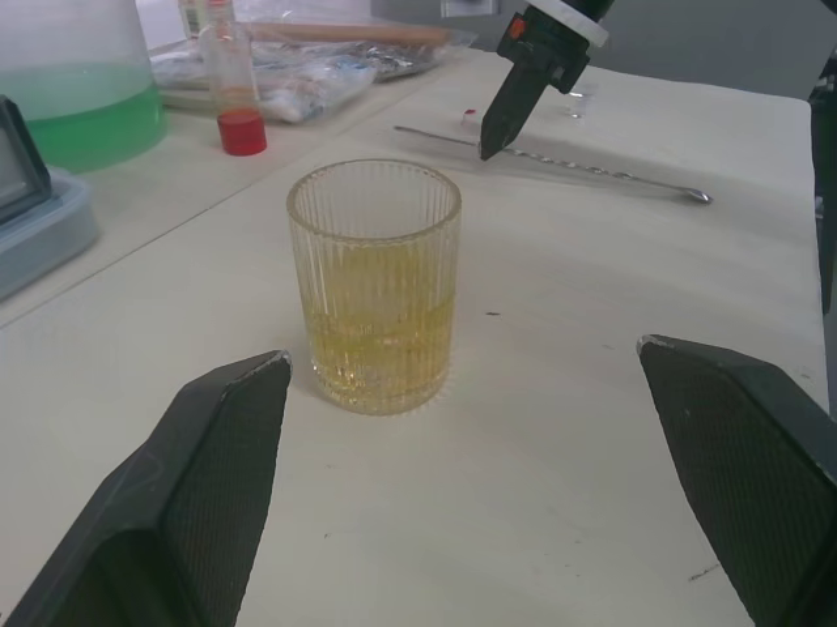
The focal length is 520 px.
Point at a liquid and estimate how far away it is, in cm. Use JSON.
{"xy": [382, 323], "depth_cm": 20.4}
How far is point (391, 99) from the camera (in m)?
0.550
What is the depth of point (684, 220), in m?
0.361
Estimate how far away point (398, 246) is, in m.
0.183
